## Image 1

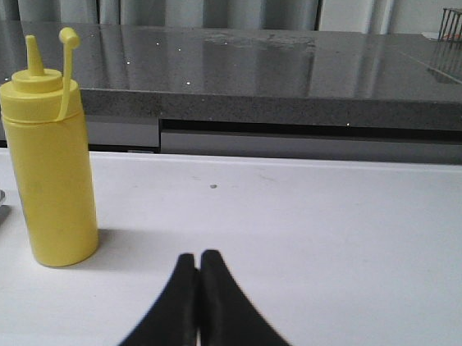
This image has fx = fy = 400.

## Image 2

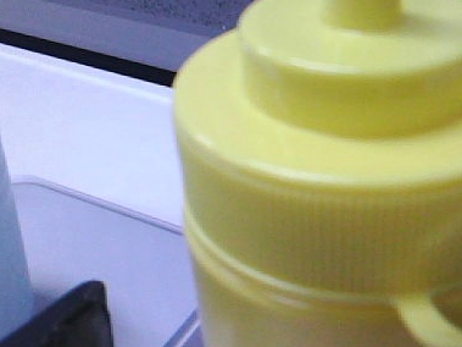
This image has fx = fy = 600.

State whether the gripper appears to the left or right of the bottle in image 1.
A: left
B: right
B: right
